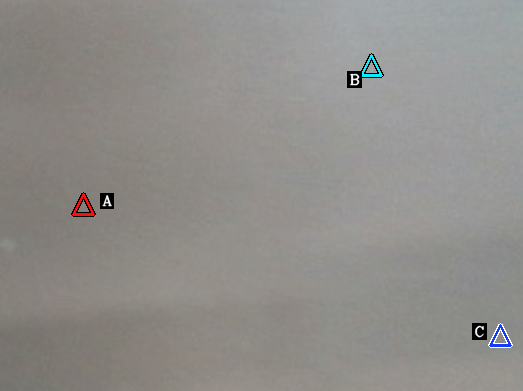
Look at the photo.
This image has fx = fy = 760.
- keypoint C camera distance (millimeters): 248
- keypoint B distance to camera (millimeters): 219
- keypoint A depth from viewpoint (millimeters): 220
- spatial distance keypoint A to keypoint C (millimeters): 134
